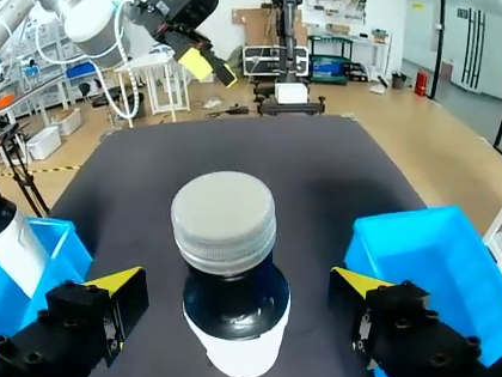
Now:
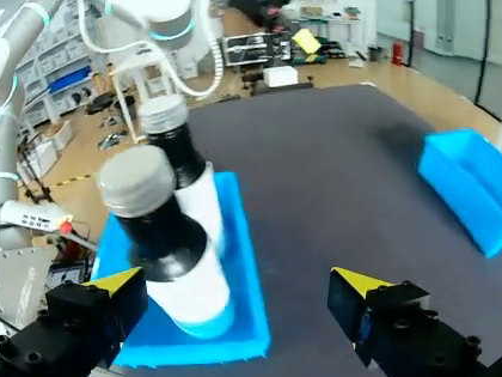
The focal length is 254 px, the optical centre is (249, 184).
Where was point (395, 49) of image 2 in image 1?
[419, 79]
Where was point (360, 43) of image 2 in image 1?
[384, 68]
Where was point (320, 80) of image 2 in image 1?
[335, 103]
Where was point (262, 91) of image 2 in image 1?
[268, 107]
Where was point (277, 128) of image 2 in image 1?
[195, 166]
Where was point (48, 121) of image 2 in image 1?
[60, 105]
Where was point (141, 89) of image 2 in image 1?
[151, 88]
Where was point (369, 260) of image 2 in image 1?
[183, 372]
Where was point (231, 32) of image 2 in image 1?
[251, 41]
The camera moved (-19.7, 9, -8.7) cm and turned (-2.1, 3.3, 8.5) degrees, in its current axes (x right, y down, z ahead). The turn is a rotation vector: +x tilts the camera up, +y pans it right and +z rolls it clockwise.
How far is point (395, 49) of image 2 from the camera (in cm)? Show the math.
Same point in image 1: (419, 79)
Lens distortion: too large to triangulate
Estimated depth ≈ 332.7 cm
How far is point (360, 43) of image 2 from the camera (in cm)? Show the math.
Same point in image 1: (384, 68)
Lens distortion: too large to triangulate
Estimated depth ≈ 386.0 cm
